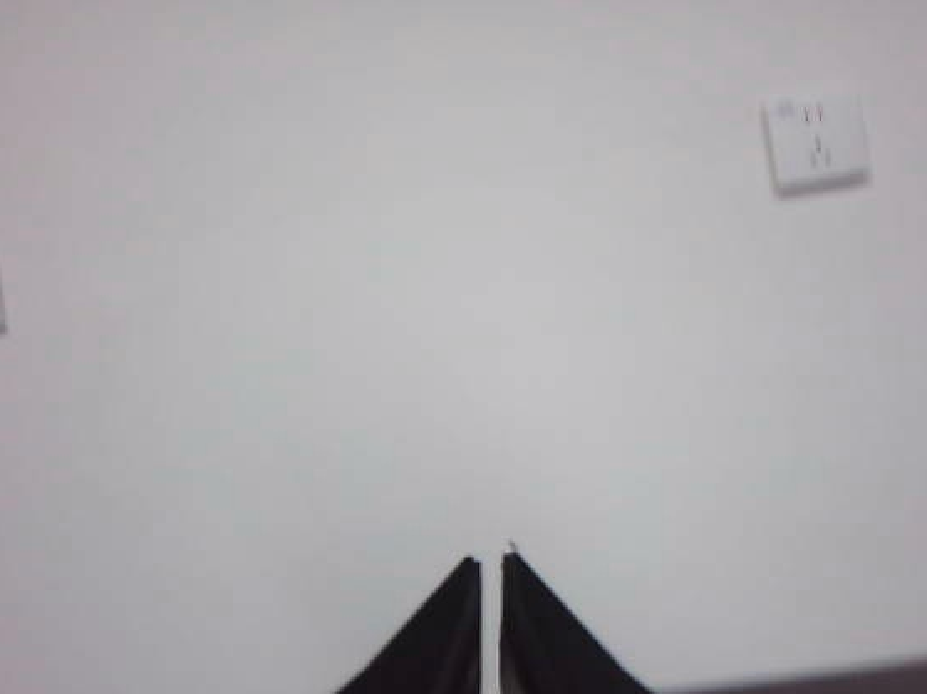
The real width of the wall socket at (815, 133) is roughly 88 millimetres.
Looking through the camera, the wall socket at (815, 133) is about 724 millimetres away.
